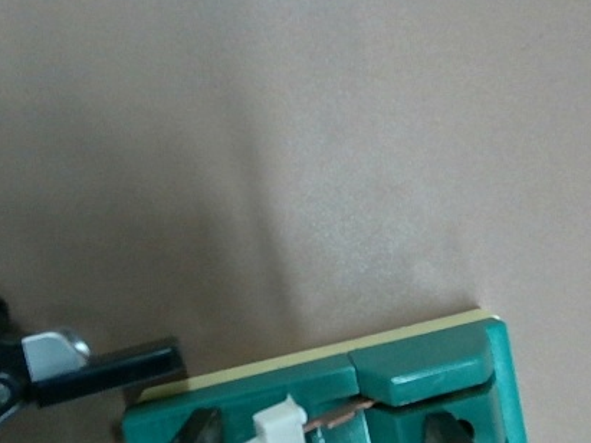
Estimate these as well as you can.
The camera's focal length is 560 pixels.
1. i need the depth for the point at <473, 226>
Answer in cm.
roughly 19.2 cm
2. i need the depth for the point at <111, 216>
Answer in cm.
roughly 18.5 cm
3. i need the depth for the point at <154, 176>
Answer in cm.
roughly 18.5 cm
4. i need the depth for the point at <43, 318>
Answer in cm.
roughly 18.4 cm
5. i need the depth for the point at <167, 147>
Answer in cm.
roughly 18.5 cm
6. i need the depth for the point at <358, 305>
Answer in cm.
roughly 19.0 cm
